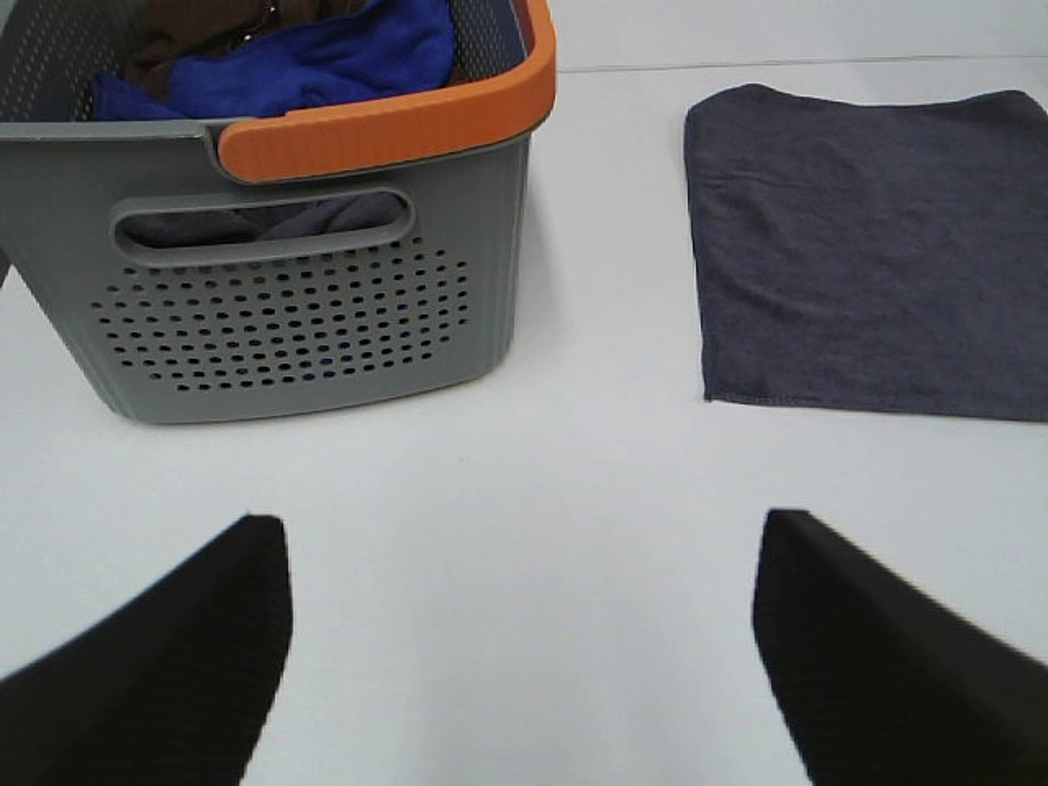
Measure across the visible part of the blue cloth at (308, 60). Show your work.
Real span ~ 23.4 cm
Opposite edges: (95, 97), (452, 36)
Apparent span = sqrt((452 - 95)**2 + (97 - 36)**2) = 362 px
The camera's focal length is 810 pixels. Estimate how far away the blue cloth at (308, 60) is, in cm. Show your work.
Distance from the camera = focal length * real span / apparent span = 810 * 23.4 / 362 = 52.4 cm
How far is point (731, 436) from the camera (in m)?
0.450
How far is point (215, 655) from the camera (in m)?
0.093
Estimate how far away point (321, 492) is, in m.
0.417
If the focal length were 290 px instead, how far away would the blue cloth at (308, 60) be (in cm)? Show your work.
Distance from the camera = focal length * real span / apparent span = 290 * 23.4 / 362 = 18.7 cm
